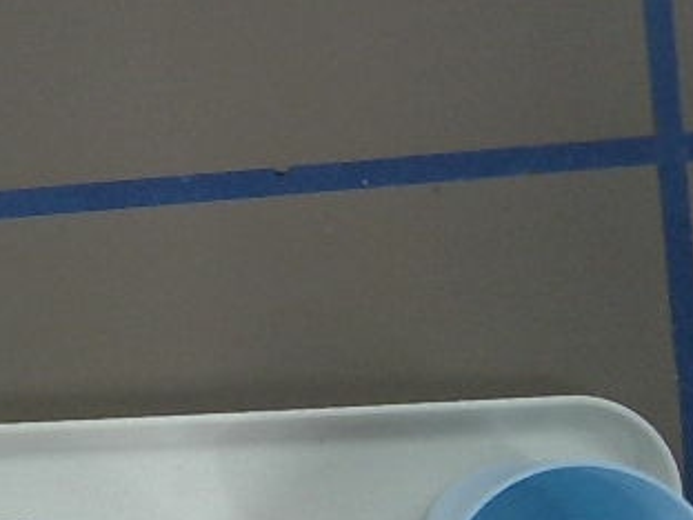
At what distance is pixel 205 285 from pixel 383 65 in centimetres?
9.7

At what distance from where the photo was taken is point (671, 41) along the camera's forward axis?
1.231 feet

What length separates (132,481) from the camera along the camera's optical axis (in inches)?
13.49

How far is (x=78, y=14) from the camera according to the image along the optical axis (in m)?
0.358

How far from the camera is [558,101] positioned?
1.213 ft

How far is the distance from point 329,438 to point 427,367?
0.136 feet

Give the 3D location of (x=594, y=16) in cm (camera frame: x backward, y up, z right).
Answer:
(-37.4, 8.2, 8.3)

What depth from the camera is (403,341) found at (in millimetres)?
357

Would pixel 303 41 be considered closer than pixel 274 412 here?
No

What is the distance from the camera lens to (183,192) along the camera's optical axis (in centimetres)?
35.5

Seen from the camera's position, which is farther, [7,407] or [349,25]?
[349,25]

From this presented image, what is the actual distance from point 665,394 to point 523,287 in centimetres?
6.1

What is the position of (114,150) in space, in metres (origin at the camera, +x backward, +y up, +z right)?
(-0.355, 0.038, -0.080)

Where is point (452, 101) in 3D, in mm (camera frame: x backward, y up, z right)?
(-367, 54, 35)

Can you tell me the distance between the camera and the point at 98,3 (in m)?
0.359

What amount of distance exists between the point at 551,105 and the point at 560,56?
0.017 metres

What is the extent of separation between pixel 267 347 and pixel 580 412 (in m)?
0.107

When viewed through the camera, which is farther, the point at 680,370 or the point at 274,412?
the point at 680,370

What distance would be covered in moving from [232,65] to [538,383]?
0.151m

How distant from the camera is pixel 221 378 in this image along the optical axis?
1.149 ft

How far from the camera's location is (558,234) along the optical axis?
36.5cm
